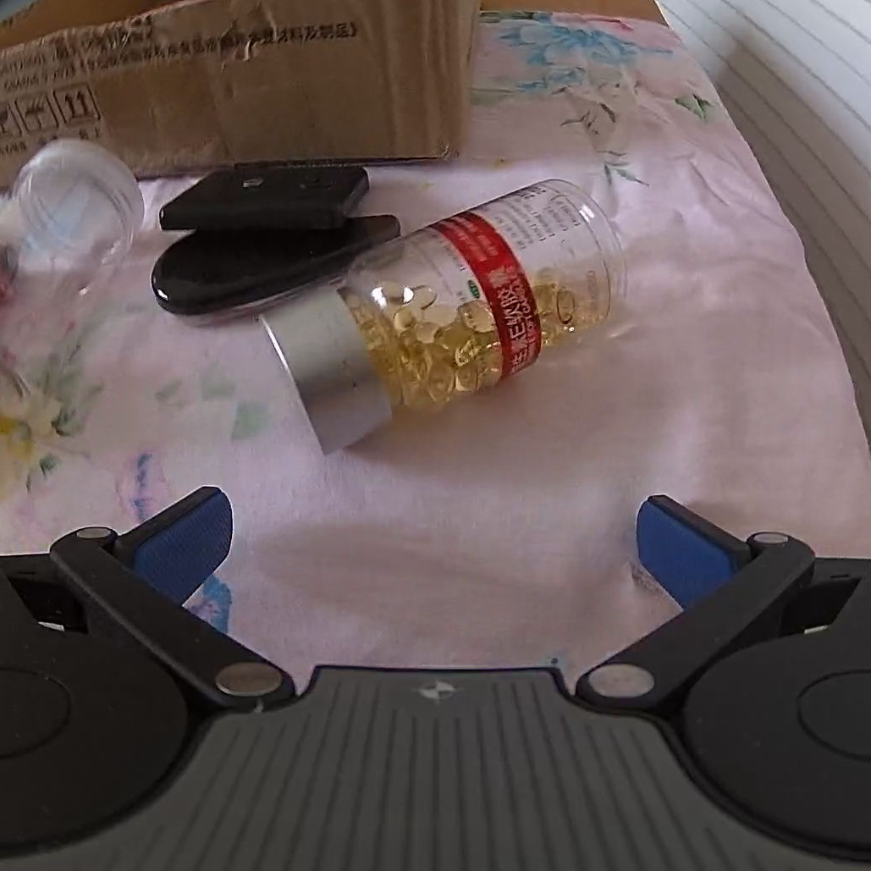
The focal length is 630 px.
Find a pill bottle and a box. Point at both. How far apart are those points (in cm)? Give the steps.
Pill bottle: pixel (455, 307), depth ≈ 14.8 cm
Box: pixel (159, 58), depth ≈ 21.2 cm
Gap in the image plane ≈ 15.4 cm
Depth gap = 21.2 − 14.8 = 6.4 cm
Total distance = √(gap in the image plane² + depth gap²) = √(15.4² + 6.4²) = 16.7 cm
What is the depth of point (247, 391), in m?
0.185
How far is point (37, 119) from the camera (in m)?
0.232
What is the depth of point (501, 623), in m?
0.138
